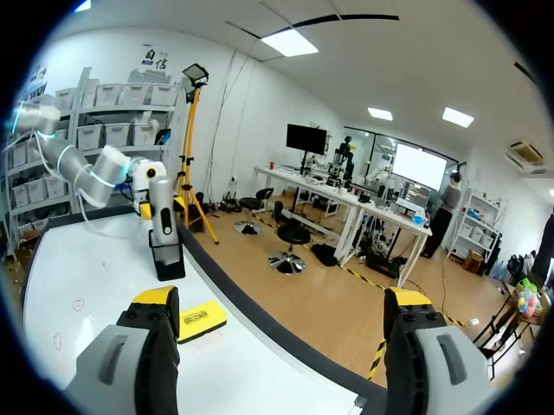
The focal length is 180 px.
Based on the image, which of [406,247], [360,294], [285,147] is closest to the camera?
[360,294]

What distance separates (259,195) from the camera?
2.017m

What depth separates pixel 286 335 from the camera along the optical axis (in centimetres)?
29.1

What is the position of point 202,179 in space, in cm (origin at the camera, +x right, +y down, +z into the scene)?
(-120.0, -48.8, 254.7)

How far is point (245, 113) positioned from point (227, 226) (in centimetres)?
186.8

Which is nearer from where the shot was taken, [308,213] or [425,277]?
[425,277]

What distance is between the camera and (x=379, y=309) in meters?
1.316

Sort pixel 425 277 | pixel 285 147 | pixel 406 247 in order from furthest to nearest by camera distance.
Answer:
pixel 285 147, pixel 406 247, pixel 425 277

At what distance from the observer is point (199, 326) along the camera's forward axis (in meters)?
0.240

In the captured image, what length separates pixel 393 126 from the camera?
410.9cm

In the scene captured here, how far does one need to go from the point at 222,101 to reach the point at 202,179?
123.5 centimetres

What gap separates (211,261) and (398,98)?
3857 mm

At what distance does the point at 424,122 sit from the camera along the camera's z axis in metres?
2.816

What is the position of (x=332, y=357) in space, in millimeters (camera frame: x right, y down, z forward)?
(333, 949, 871)

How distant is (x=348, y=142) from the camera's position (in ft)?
11.945

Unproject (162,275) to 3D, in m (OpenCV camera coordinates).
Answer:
(-0.266, 0.142, 0.327)

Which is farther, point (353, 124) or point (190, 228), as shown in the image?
point (353, 124)

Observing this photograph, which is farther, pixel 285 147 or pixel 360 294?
pixel 285 147

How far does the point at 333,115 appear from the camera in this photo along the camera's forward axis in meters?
4.664

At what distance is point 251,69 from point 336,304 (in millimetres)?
3480

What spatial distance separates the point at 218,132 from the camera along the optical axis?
8.103ft

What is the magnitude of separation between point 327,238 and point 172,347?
103.06 inches

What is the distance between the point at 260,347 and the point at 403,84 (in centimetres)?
339.3
